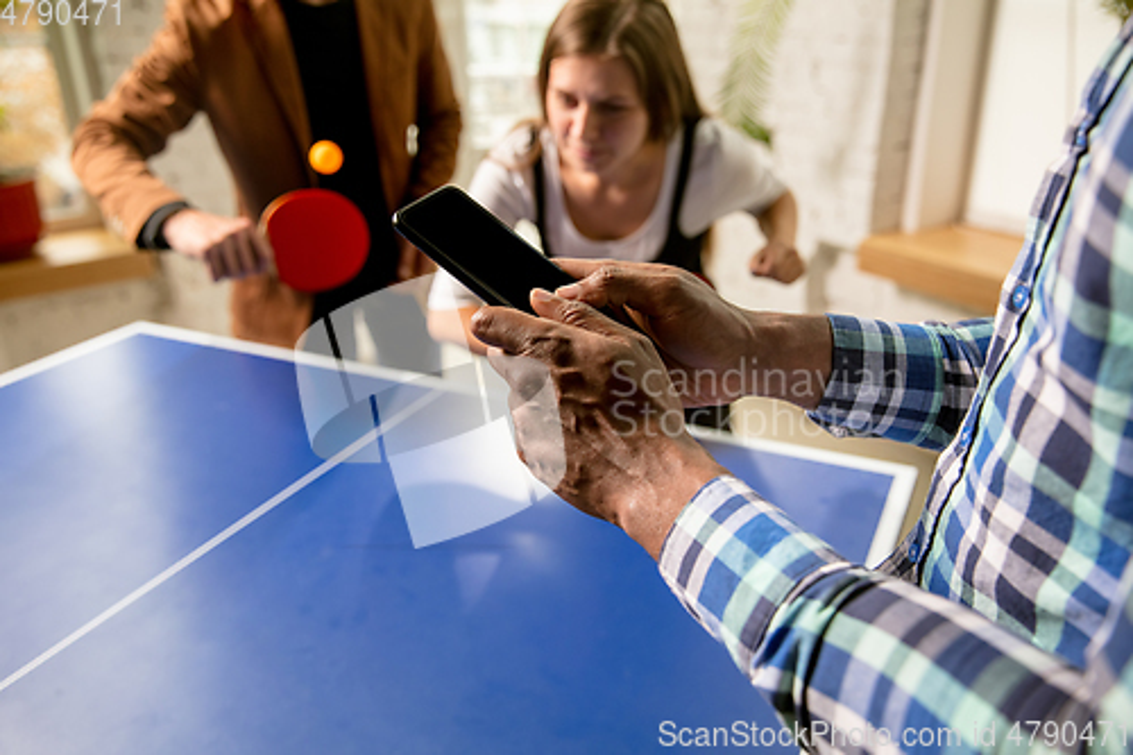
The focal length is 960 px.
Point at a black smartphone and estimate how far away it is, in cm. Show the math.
Pixel: (479, 248)
Opposite edges: (406, 205), (551, 291)
Apparent size = √((551 − 406)² + (291 − 205)²) = 169 px
True size ≈ 11.1 cm
Depth = focal length × true size / apparent size = 960 × 11.1 / 169 = 63.1 cm
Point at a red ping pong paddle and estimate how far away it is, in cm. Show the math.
Pixel: (316, 239)
Opposite edges: (275, 200), (356, 273)
Apparent size = √((356 − 275)² + (273 − 200)²) = 109 px
True size ≈ 14.5 cm
Depth = focal length × true size / apparent size = 960 × 14.5 / 109 = 127.7 cm
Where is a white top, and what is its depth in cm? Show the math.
Pixel: (705, 196)
Opposite edges: (438, 273), (773, 173)
Apparent size = √((773 − 438)² + (273 − 173)²) = 350 px
True size ≈ 44.5 cm
Depth = focal length × true size / apparent size = 960 × 44.5 / 350 = 122.1 cm
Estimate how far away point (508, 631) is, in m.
0.672
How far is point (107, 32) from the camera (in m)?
1.831
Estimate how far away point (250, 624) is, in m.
0.686
